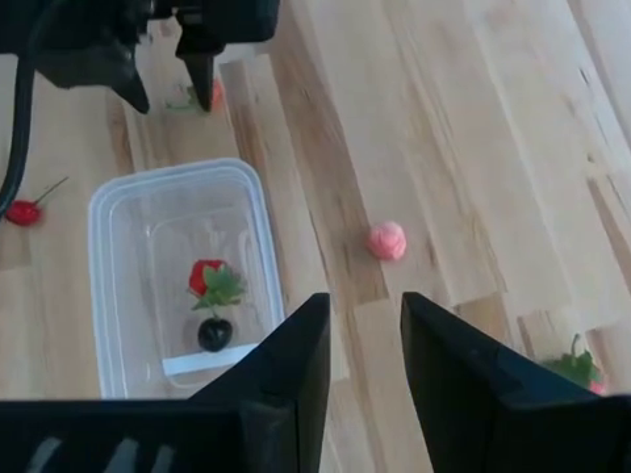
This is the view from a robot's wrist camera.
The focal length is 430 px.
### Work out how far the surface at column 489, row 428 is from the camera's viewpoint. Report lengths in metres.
0.059

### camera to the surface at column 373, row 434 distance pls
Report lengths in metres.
0.311

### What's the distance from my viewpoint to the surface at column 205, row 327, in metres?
0.314

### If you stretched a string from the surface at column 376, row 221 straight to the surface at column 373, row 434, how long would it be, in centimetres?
16.0

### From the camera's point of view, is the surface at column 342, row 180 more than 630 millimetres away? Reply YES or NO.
NO

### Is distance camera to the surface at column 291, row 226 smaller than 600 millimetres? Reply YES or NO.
YES

